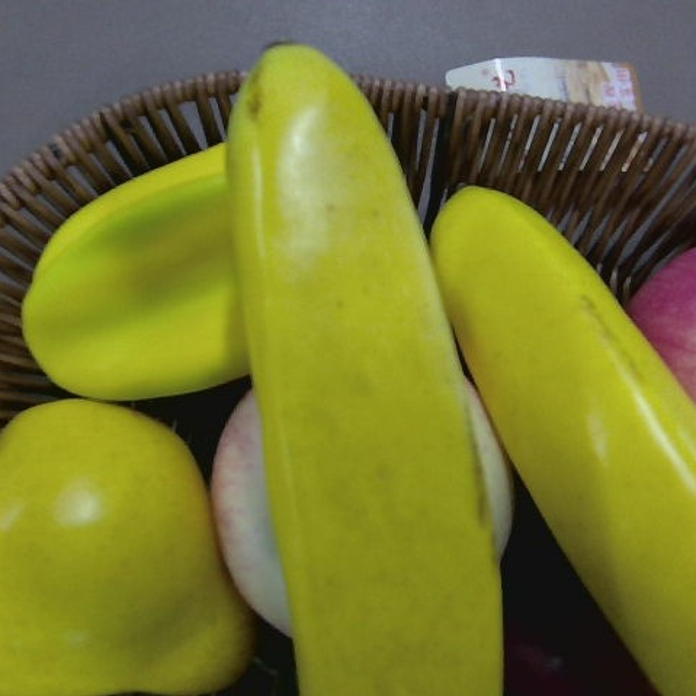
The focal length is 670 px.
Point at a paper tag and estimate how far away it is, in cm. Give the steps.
Location: (600, 83)
Opposite edges: (465, 66), (638, 87)
Size in the image = √((638 - 465)² + (87 - 66)²) = 174 px
Actual size ≈ 6.6 cm
Distance = focal length · actual size / size in the image = 670 · 6.6 / 174 = 25.4 cm
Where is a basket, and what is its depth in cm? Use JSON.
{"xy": [632, 185], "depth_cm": 21.0}
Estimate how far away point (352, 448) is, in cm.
12.3
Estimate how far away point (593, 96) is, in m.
0.241
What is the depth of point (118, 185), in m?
0.205
